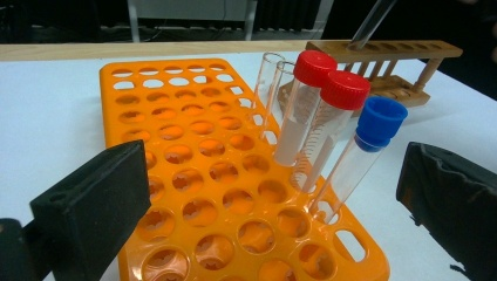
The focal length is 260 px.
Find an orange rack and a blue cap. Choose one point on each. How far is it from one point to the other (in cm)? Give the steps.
Orange rack: at (229, 228), depth ≈ 13.0 cm
Blue cap: at (383, 114), depth ≈ 10.3 cm
Offset in the image plane ≈ 8.6 cm
Depth offset = 13.0 − 10.3 = 2.7 cm
Total distance = √(offset in the image plane² + depth offset²) = √(8.6² + 2.7²) = 9.0 cm
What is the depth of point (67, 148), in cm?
21.3
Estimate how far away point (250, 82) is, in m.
0.349
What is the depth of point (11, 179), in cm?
18.3
